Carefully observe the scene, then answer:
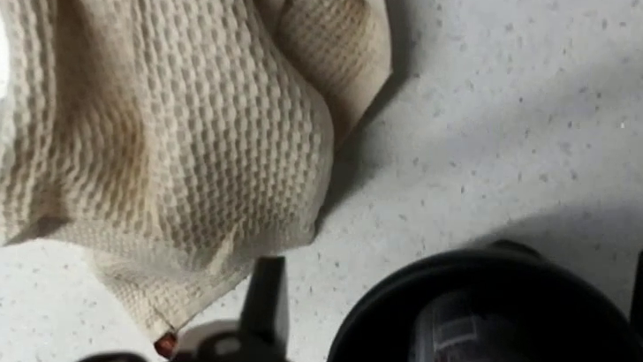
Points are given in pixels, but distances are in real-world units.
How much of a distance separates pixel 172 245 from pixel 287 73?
3.05 inches

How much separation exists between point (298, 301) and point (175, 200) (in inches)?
3.91

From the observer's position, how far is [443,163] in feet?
0.900

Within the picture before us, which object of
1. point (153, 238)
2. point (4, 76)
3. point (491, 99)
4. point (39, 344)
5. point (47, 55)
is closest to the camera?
point (47, 55)

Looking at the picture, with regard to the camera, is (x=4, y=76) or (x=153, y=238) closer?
(x=153, y=238)

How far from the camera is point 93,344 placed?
0.338 m

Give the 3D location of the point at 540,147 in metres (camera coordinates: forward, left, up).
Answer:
(0.264, -0.090, 0.013)

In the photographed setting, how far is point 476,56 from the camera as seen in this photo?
26.0 cm

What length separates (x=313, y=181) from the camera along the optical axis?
244 mm

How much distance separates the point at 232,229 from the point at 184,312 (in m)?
0.086

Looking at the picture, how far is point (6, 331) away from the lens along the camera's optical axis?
0.349m

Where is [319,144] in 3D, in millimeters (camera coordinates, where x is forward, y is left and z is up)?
(234, 1, 13)

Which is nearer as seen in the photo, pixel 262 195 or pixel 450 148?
pixel 262 195

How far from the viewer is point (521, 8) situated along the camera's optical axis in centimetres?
25.2

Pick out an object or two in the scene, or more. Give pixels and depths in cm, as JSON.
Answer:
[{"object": "bowl", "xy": [593, 337], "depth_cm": 22.1}]

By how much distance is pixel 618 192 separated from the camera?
26.3 centimetres

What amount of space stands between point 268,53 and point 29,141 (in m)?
0.081

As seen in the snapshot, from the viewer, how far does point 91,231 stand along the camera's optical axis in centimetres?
24.0
